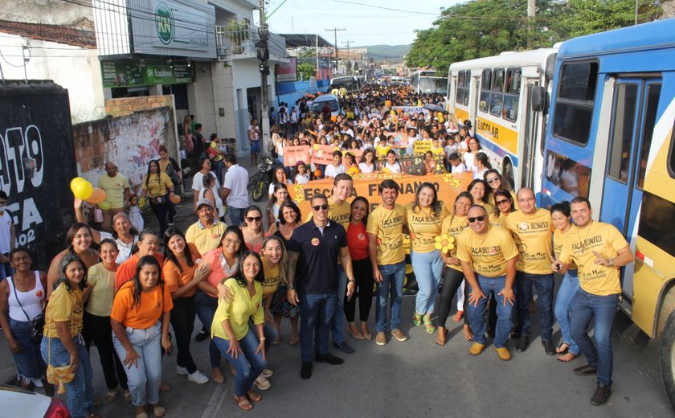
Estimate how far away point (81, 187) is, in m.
7.312
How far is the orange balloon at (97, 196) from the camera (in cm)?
787.9
